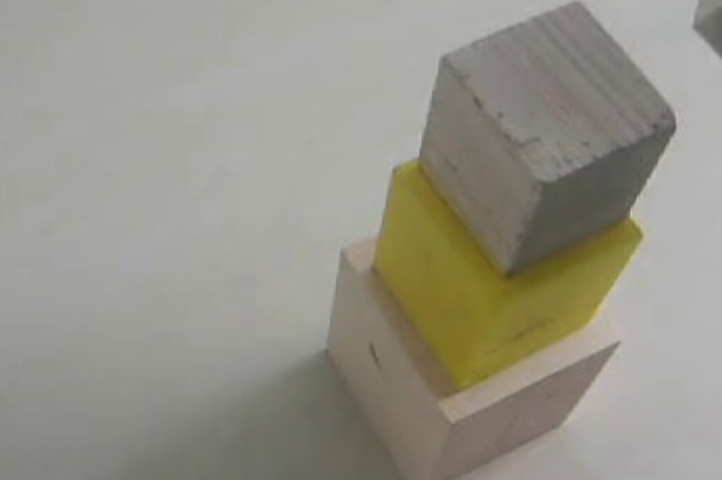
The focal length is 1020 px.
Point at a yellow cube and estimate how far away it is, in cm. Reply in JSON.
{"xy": [478, 316], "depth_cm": 32.5}
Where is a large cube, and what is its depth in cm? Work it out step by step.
Position in the image: (549, 128)
Edges: (449, 200), (634, 64)
Apparent size = √((634 − 449)² + (200 − 64)²) = 230 px
True size ≈ 6.5 cm
Distance = focal length × true size ÷ apparent size = 1020 × 6.5 ÷ 230 = 28.8 cm
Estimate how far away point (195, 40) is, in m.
0.527
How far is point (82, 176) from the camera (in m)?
0.480
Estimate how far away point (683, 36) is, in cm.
57.6
